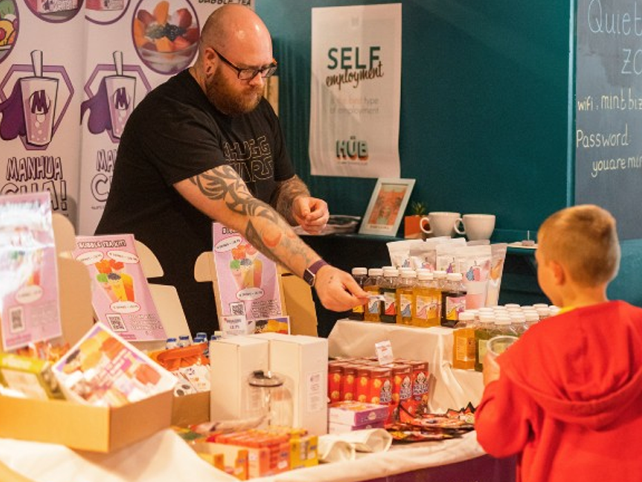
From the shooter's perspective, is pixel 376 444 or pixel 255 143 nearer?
pixel 376 444

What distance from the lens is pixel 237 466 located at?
2683 millimetres

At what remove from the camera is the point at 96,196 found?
17.2 feet

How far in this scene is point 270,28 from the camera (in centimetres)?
570

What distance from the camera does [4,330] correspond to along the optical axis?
102 inches

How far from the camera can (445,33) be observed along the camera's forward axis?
192 inches

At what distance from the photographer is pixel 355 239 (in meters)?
5.21

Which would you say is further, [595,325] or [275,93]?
[275,93]

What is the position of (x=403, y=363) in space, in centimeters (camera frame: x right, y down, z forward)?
(23, 34, 342)

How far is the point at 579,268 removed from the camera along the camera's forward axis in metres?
2.64

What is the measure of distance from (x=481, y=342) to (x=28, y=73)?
2.46 metres

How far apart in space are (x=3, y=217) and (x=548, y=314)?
1.66m

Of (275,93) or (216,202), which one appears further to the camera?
(275,93)

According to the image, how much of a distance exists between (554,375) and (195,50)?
346 centimetres

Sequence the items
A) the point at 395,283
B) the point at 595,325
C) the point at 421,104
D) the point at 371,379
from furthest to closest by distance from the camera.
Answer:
the point at 421,104
the point at 395,283
the point at 371,379
the point at 595,325

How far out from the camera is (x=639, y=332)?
8.57 feet

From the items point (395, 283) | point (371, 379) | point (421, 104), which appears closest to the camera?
point (371, 379)

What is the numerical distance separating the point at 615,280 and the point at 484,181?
63 centimetres

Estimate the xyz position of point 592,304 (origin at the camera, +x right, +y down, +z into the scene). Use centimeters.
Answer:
(59, 14, 265)

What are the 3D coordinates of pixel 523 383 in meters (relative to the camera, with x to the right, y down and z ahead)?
(0.43, 0.31, 2.63)

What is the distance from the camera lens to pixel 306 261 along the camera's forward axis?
3418 millimetres

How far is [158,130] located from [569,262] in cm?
158

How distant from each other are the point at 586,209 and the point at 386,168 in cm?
257
